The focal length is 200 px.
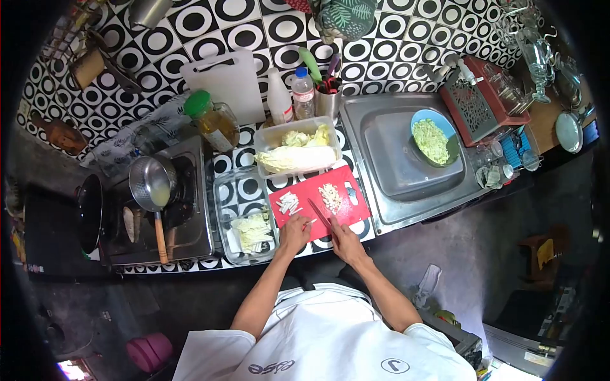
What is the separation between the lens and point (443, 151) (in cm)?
53.9

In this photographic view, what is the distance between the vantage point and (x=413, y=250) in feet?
4.304

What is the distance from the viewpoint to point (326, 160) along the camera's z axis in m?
0.566

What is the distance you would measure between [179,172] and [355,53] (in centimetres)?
66.0

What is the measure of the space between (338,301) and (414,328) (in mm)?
190

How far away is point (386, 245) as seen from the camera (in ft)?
4.351

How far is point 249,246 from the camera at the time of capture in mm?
557

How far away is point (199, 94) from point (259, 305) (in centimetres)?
53.9

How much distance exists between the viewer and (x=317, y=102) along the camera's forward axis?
22.75 inches

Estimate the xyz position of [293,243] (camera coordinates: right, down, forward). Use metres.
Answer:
(-0.032, 0.137, 0.498)

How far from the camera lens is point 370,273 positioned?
432mm

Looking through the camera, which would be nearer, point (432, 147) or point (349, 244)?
point (349, 244)

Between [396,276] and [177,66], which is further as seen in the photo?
[396,276]

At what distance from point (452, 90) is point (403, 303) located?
840 mm

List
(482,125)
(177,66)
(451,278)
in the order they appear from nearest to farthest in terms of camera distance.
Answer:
(177,66) → (482,125) → (451,278)

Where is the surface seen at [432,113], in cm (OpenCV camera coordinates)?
(45.8, -28.0, 55.9)

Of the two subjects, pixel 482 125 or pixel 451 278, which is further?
pixel 451 278

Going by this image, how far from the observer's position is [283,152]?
0.504 meters

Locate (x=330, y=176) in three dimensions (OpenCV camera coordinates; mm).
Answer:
(78, -47, 615)

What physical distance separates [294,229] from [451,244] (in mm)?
1577

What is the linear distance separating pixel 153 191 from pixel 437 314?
1927 millimetres

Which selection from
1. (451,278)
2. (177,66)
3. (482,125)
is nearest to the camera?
(177,66)

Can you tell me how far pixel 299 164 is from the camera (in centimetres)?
53.3
